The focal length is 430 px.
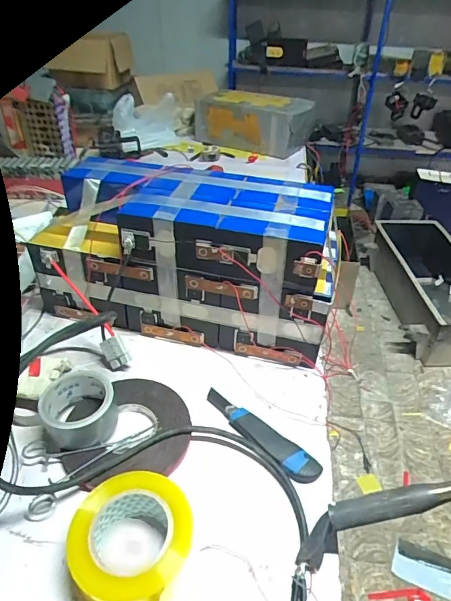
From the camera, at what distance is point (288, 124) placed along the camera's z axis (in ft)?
4.752

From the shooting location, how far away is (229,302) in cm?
65.8

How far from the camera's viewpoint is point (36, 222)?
104.4cm

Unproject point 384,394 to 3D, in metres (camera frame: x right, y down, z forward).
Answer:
(0.588, 0.348, 1.583)

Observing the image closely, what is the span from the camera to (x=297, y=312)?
62.3cm

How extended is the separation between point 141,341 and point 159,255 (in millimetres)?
179

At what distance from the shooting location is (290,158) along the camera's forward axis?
1453mm

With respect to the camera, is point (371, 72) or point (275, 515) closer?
point (275, 515)

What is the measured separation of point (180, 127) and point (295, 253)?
133.0 cm

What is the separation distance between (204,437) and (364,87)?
257.8cm

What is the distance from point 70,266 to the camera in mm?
705

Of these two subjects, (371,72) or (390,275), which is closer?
(390,275)

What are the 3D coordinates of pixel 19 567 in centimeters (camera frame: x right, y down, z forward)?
(-22.2, 28.9, 46.0)

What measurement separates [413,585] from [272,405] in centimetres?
83.8

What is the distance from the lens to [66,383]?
0.590m

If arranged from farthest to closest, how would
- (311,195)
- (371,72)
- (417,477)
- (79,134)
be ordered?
1. (371,72)
2. (79,134)
3. (417,477)
4. (311,195)

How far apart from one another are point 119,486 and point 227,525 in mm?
136

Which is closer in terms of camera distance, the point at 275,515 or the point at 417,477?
the point at 275,515

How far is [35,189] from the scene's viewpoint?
1.166 meters

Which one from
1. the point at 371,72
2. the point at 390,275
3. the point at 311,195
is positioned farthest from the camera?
the point at 371,72

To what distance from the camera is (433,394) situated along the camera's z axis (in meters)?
1.558

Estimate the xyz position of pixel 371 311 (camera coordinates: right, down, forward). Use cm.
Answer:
(66.8, 5.1, 195.5)

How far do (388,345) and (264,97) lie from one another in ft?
3.593
